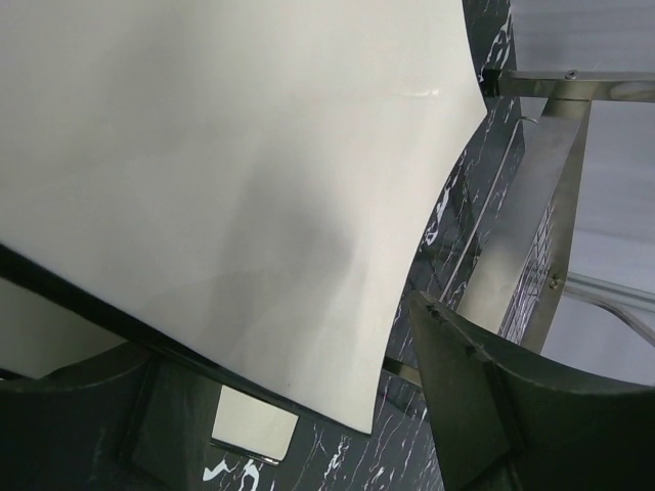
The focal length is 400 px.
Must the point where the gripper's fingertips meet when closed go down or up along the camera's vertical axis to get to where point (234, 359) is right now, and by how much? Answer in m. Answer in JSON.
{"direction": "down", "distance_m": 0.021}

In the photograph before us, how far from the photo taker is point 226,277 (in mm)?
135

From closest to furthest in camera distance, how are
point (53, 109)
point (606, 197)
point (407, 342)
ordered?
point (53, 109) → point (407, 342) → point (606, 197)

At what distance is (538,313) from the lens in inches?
23.30

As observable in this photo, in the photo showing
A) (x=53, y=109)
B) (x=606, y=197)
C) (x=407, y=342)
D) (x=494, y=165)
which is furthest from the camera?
(x=606, y=197)

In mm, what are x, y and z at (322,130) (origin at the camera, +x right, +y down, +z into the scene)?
(-2, -47, 158)

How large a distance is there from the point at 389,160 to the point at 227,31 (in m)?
0.103

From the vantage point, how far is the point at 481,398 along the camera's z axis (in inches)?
3.32

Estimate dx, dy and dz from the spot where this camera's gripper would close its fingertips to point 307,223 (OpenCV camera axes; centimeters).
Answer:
(-0.7, -3.0, 1.4)

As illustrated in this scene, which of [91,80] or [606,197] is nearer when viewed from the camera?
[91,80]

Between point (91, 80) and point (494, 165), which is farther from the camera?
point (494, 165)

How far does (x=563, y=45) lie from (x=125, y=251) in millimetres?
405

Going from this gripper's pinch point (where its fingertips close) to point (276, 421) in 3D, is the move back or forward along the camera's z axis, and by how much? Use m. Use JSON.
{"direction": "forward", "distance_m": 0.031}

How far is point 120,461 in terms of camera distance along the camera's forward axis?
2.70 inches

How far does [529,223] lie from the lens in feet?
0.907

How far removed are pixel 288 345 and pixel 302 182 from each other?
68 mm

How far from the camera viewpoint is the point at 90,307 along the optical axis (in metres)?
0.103

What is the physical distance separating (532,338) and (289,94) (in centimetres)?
57.3

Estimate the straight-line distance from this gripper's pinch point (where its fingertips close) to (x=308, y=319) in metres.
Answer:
0.030

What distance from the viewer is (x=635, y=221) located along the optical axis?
54.3cm

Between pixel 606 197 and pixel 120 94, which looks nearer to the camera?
pixel 120 94

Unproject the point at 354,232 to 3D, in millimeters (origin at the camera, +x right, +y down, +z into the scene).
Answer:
(12, -8, 190)

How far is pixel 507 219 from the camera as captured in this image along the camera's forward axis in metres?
0.284

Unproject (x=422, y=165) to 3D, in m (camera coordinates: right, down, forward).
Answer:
(0.052, -0.047, 0.222)

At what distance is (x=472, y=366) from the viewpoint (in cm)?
8.9

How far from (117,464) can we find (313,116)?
126 millimetres

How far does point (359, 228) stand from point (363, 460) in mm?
244
